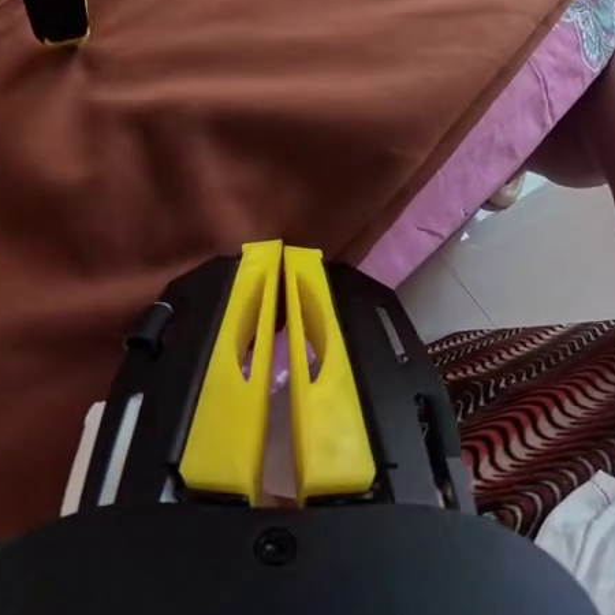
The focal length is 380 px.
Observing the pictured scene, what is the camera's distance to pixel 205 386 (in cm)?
7.8

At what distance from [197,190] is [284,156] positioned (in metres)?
0.044

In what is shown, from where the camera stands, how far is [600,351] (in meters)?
0.313

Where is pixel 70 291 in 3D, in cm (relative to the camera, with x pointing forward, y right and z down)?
(15.1, -10.5, -0.4)

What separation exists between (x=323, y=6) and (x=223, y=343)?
0.678 ft

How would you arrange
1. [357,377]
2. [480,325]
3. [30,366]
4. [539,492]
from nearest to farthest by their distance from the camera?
[357,377], [30,366], [539,492], [480,325]

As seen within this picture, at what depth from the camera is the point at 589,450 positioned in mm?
202

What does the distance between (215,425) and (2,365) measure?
5.35 inches

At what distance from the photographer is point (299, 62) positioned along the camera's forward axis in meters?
0.172

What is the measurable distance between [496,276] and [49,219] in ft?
2.677

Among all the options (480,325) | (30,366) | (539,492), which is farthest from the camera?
(480,325)

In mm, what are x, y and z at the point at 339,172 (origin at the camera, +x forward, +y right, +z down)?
(173, 16, -63)

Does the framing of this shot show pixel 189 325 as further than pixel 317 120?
No

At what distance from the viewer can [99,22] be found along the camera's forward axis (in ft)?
0.545

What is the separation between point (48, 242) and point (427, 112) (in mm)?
201

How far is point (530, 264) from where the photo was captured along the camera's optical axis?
0.782 m

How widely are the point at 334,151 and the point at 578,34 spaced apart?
0.285 m

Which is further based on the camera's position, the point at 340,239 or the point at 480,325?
the point at 480,325

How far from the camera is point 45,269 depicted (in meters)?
0.151

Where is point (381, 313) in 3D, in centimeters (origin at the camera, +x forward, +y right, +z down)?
(9.8, 1.9, 0.2)

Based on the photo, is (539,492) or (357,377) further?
(539,492)

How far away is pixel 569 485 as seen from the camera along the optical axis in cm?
18.4

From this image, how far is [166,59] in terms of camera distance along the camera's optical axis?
16.7 centimetres
